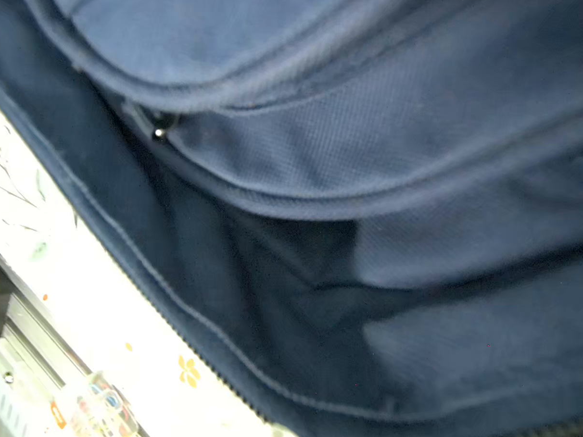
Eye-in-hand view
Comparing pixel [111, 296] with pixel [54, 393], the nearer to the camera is pixel [111, 296].
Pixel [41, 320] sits twenty-six centimetres from the camera.
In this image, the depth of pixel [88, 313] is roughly twenty-three centimetres.
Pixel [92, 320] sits twenty-three centimetres from the camera.
